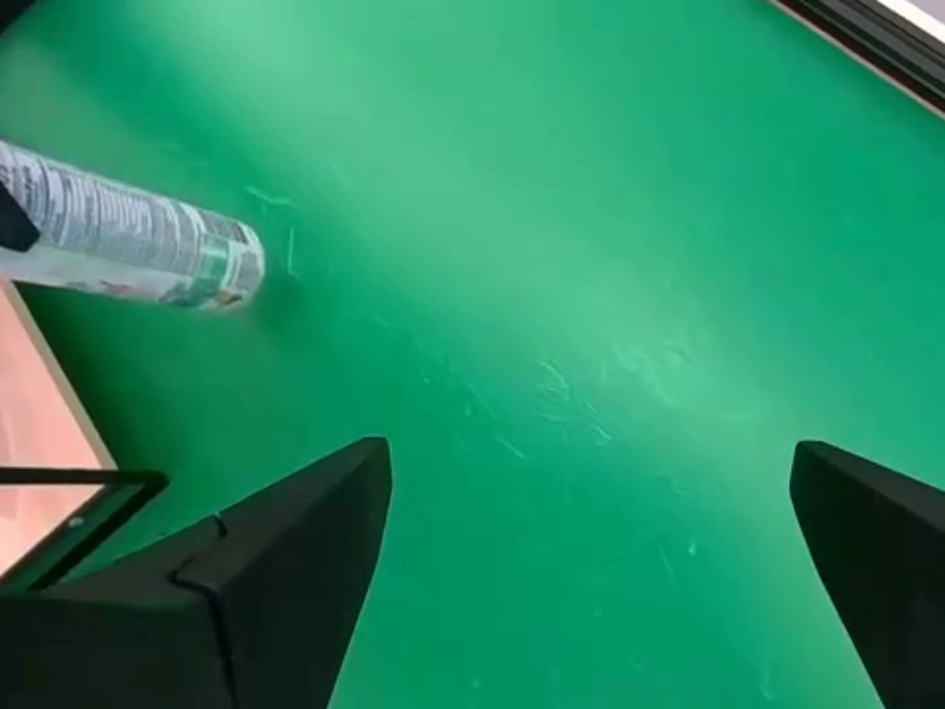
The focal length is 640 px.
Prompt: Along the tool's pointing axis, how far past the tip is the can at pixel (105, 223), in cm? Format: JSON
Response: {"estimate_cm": 20.9}

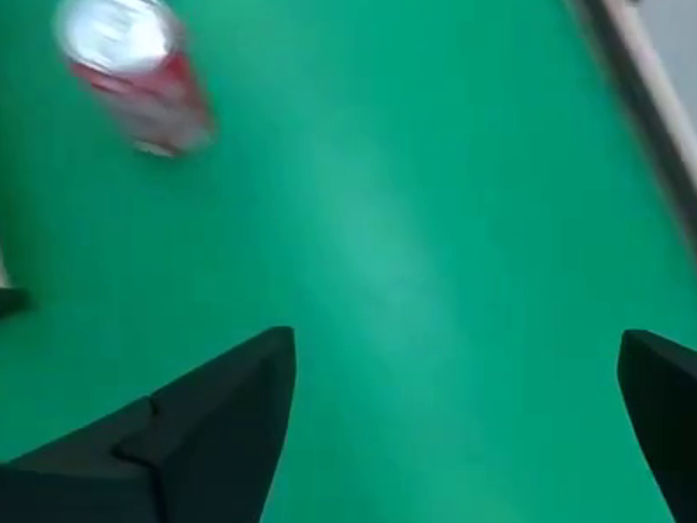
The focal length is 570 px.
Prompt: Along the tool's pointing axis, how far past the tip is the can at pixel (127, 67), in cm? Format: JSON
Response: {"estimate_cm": 23.0}

